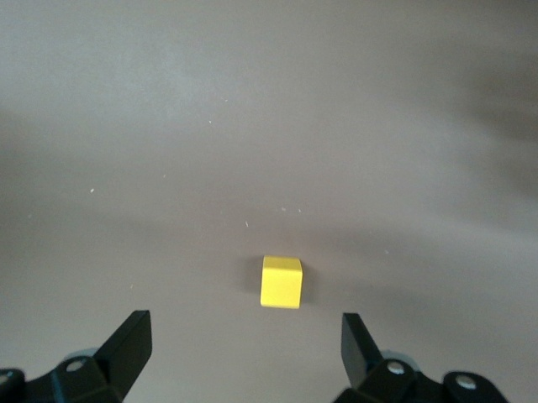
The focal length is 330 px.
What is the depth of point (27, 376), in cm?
50.4
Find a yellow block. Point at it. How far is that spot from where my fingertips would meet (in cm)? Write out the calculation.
Where the fingertips would meet: pixel (249, 321), depth ~ 16.4 cm
Yellow block: pixel (282, 272), depth ~ 40.4 cm
Ahead = object depth - fingertip depth = 40.4 - 16.4 = 24.0 cm
Right of the fingertips ~ 2.5 cm
Down from the fingertips ~ 2.7 cm
Distance = sqrt(ahead**2 + right**2 + down**2) = sqrt(24.0**2 + 2.5**2 + 2.7**2) = 24.3 cm
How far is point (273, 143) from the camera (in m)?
0.422
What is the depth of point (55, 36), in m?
0.416
